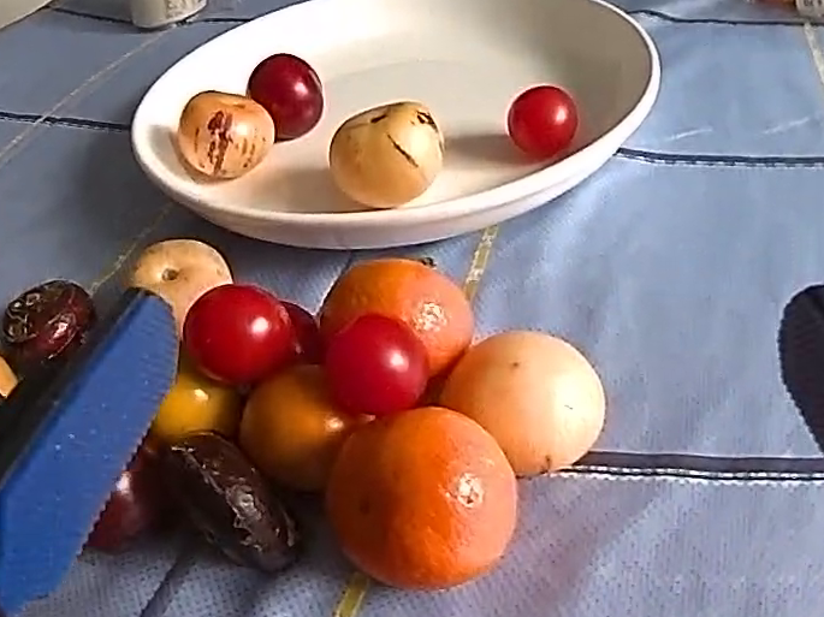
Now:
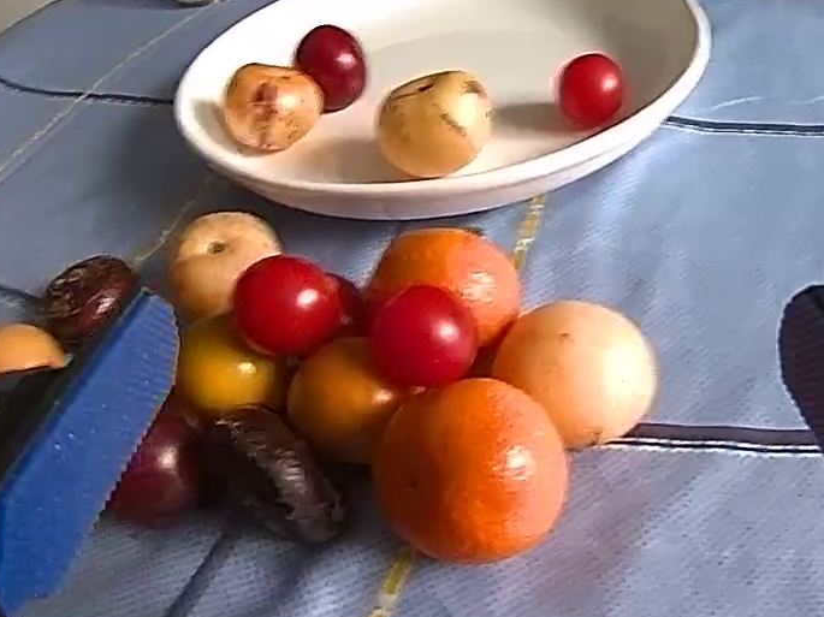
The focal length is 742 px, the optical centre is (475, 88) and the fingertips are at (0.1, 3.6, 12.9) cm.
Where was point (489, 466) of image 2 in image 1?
[441, 493]
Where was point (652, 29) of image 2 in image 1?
[606, 60]
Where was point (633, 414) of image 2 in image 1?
[583, 442]
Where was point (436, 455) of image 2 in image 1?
[387, 481]
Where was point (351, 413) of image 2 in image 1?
[304, 440]
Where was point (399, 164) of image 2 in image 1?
[352, 193]
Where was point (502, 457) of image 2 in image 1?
[452, 484]
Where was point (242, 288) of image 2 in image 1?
[195, 315]
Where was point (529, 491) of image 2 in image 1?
[480, 517]
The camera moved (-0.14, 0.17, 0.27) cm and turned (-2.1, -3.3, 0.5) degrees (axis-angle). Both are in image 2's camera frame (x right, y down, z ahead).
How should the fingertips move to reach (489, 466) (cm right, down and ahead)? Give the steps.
Match in image 1: (441, 493)
Lens distortion: too large to triangulate
Estimated depth ≈ 15.0 cm
Right of the camera ≈ 0.3 cm
Down from the camera ≈ 8.4 cm
Offset = (right, down, depth) - fingertips = (0.3, 8.4, 15.0) - (0.1, 3.6, 12.9) = (0.2, 4.8, 2.1) cm
Between the fingers? no
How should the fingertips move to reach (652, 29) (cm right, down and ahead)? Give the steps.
Match in image 1: (606, 60)
Lens distortion: small
Corrected for the turn = (606, 60) rotated by (2.1, 3.3, -0.5) degrees = (651, 31)
Shift in y = 31 - 29 = 2 px, too small to triangulate
Estimated depth ≈ 36.9 cm
Right of the camera ≈ 9.0 cm
Down from the camera ≈ -3.0 cm
Offset = (right, down, depth) - fingertips = (9.0, -3.0, 36.9) - (0.1, 3.6, 12.9) = (8.9, -6.6, 24.0) cm
Between the fingers? no
